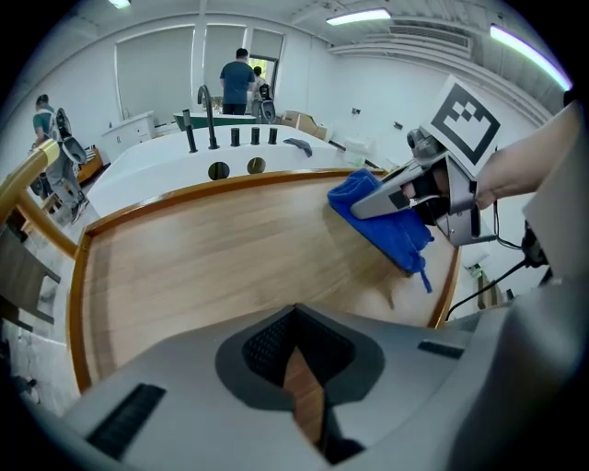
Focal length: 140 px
Q: camera to the point at [317, 203] longer than camera to the point at [346, 258]?
Options: Yes | No
A: Yes
Q: Kindly provide the distance between the cloth at [391, 226] and the point at [343, 177].
Options: 33 centimeters | 67 centimeters | 17 centimeters
A: 17 centimeters
Q: From the camera, how far is the cloth at [391, 226]?
Options: 7 centimeters | 15 centimeters
A: 15 centimeters
Q: checking depth order, the point at [423, 236] or the point at [343, 177] nearer the camera?
Options: the point at [343, 177] | the point at [423, 236]
A: the point at [423, 236]
Q: Am I right that the point at [360, 218] is closer to the camera than the point at [190, 318], or not?
Options: Yes | No
A: No
